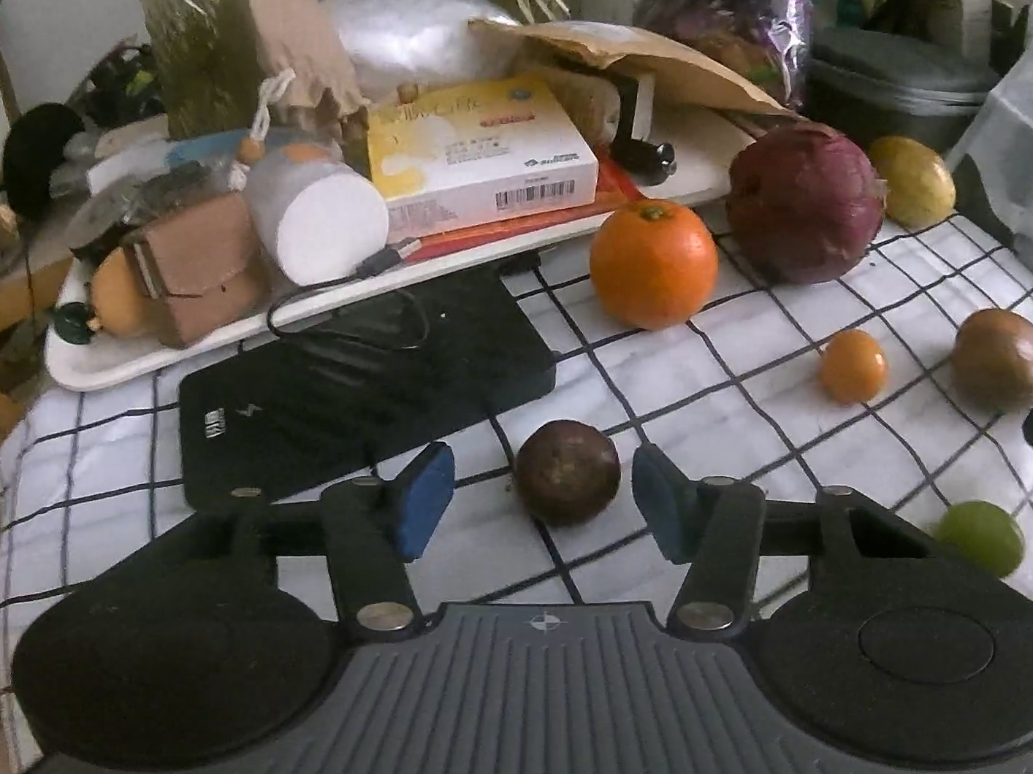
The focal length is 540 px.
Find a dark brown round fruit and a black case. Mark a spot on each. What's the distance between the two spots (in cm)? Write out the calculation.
Dark brown round fruit: pixel (566, 469), depth ≈ 15.7 cm
Black case: pixel (282, 419), depth ≈ 17.9 cm
Offset in the image plane ≈ 10.2 cm
Depth offset = 17.9 − 15.7 = 2.2 cm
Straight-line distance = √(offset in the image plane² + depth offset²) = √(10.2² + 2.2²) = 10.4 cm
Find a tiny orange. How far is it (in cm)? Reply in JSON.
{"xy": [854, 366], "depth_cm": 18.5}
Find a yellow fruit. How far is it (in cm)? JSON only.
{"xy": [919, 201], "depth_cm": 25.9}
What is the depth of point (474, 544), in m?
0.160
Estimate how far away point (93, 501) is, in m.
0.154
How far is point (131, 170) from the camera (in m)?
0.265
